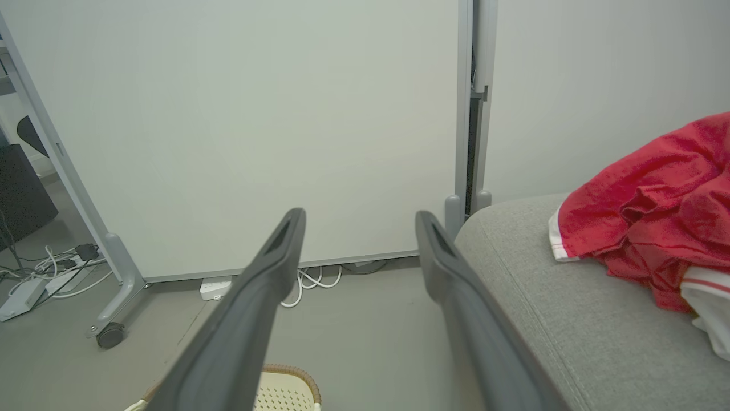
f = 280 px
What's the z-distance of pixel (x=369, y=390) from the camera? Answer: 54.8 cm.
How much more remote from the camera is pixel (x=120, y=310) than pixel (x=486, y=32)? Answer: 19.3 cm.
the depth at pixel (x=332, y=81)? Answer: 60.2 cm.
